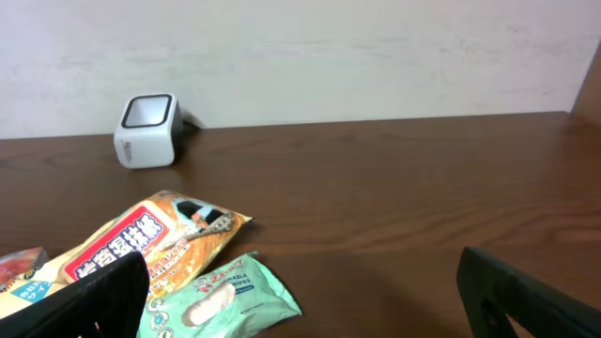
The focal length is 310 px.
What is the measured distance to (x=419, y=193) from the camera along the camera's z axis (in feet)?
1.25

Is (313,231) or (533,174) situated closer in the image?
(313,231)

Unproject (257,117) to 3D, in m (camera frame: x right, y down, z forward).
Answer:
(-0.077, -0.096, 0.586)

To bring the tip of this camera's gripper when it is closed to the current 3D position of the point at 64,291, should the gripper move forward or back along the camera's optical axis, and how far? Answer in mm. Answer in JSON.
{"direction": "back", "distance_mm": 27}

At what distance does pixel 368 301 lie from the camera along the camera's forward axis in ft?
0.85

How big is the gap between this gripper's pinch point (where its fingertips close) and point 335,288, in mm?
195

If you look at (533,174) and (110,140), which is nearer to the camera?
(533,174)

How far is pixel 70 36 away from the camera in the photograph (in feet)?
1.70

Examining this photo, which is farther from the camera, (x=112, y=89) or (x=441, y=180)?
(x=112, y=89)

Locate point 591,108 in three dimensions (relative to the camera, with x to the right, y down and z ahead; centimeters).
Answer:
(52.2, -10.6, 53.7)

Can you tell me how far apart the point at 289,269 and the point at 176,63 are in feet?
1.40

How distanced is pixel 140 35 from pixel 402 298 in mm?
554

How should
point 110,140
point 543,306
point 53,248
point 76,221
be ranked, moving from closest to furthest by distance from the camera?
point 543,306, point 53,248, point 76,221, point 110,140

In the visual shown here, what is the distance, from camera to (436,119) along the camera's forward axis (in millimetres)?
574

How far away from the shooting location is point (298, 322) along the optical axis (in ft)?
0.81

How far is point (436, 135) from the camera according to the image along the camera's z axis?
517 millimetres

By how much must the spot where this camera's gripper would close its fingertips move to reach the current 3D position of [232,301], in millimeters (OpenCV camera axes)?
(-52, 72, 147)

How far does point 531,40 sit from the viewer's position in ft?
1.68

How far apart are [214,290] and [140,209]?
124mm

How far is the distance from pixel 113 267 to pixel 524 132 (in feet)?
2.02

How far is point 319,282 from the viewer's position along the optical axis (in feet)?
0.92

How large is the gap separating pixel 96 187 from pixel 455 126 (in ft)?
1.96

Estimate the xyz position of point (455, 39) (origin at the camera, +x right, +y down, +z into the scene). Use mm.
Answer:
(268, -217, 513)

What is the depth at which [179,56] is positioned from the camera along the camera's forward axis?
531 mm

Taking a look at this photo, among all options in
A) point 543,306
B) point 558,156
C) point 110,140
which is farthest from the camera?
point 110,140

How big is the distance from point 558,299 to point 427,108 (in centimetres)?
55.9

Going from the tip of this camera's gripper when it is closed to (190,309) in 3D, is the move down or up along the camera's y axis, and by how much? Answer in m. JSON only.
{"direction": "down", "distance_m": 0.077}
